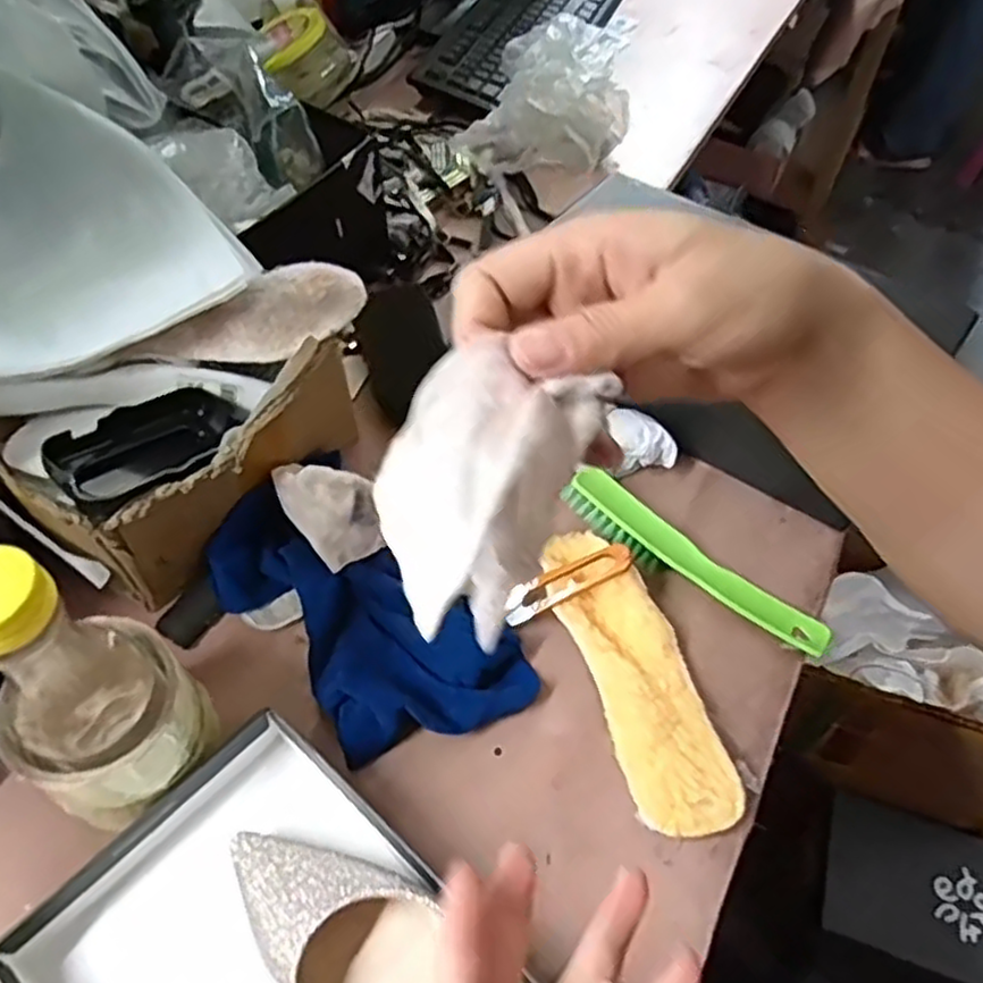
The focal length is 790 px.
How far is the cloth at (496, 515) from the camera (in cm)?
23.1
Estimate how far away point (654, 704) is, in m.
0.458
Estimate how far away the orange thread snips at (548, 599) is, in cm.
49.9
